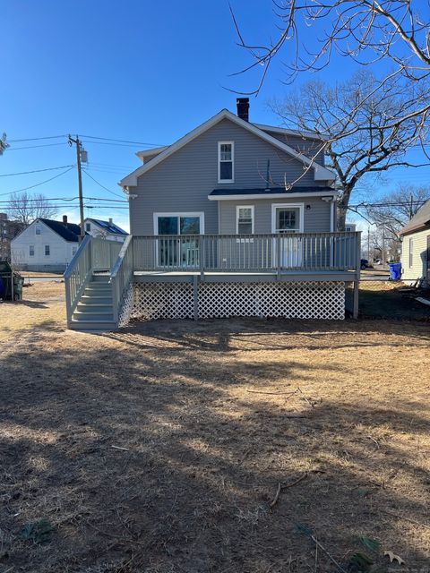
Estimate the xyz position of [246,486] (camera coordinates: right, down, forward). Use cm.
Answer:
(22, 138, 267)

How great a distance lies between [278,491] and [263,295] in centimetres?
756

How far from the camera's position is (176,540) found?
85.2 inches

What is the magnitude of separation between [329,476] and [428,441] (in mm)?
1113

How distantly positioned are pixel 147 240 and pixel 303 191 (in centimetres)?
523

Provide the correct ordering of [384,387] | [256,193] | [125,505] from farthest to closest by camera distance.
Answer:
[256,193] → [384,387] → [125,505]

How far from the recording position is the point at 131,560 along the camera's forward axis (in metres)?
2.02

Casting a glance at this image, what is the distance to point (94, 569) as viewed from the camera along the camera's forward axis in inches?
77.2

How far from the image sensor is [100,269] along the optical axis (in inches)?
429

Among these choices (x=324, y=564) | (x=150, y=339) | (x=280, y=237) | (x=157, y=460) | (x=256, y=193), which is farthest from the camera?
(x=256, y=193)

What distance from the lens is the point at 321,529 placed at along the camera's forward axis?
7.30 ft

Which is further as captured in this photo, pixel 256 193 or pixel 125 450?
pixel 256 193

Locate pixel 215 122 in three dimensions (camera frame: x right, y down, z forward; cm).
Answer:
(2, -562, 1320)

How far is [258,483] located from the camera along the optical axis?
271 cm

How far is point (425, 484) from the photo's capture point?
265 cm

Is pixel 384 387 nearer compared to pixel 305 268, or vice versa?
pixel 384 387

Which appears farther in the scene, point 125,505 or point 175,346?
point 175,346

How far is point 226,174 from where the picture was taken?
1339 centimetres

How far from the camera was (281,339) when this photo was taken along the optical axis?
7566 millimetres

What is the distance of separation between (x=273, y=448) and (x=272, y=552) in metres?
1.14

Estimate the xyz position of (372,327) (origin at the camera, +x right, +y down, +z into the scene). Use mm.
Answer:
(3567, 925, 8758)

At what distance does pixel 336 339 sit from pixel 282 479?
16.9 feet

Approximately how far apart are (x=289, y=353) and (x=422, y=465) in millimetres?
3659
